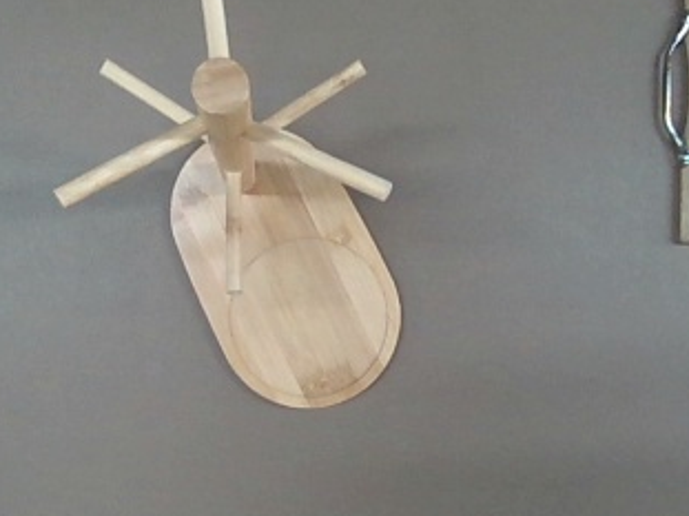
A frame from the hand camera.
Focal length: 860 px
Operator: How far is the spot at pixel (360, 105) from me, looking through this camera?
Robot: About 66.4 cm.
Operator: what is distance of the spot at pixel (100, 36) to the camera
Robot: Close to 64.7 cm.
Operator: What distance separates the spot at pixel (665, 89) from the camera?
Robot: 68.2 cm from the camera.
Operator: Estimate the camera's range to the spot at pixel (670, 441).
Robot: Looks like 67.8 cm.
